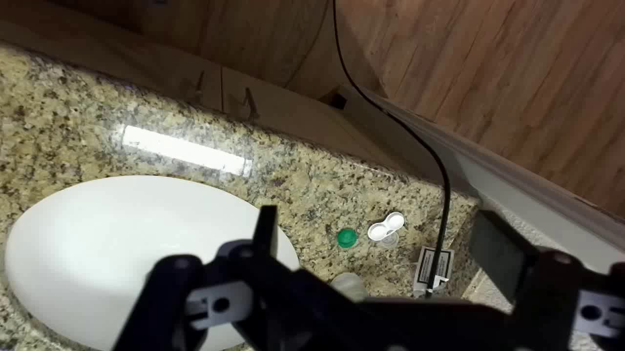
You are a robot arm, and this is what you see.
Estimate how far the point at 426,265 lies from the spot at 408,288 in the physical scene. (in cm) Return JSON. -> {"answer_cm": 6.7}
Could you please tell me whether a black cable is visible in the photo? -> Yes, a black cable is visible.
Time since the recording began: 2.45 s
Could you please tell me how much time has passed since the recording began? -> 2.45 s have passed since the recording began.
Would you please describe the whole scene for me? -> The view looks down on a speckled, granite-like countertop with a large white oval surface on the left and a few small items to its right, including a round green one and a white two-lobed one. A black cable runs down to an outlet-like fitting near the right end of the counter, and wood-look flooring shows at the top. Dark gripper parts cover much of the bottom edge.
